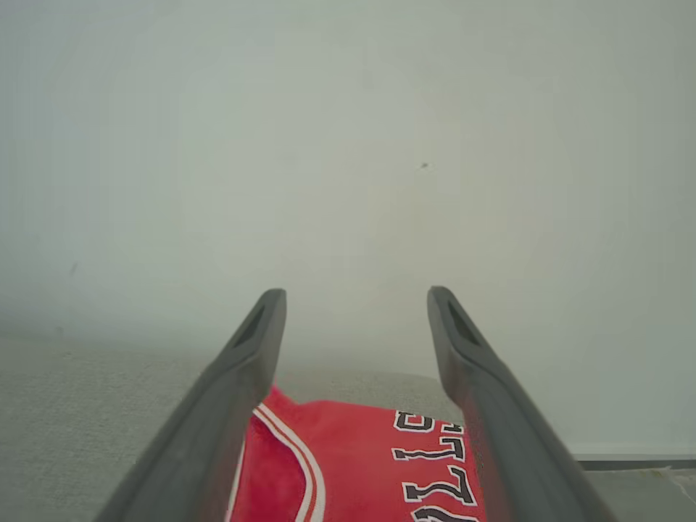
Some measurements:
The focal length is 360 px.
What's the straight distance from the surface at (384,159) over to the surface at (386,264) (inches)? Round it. 5 inches
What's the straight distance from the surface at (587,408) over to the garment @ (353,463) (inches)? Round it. 22 inches
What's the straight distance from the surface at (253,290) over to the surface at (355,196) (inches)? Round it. 7 inches
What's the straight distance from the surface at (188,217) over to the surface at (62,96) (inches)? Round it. 6 inches
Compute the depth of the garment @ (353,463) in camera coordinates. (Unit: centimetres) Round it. 23 centimetres
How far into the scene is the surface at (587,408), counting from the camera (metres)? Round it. 0.57 metres
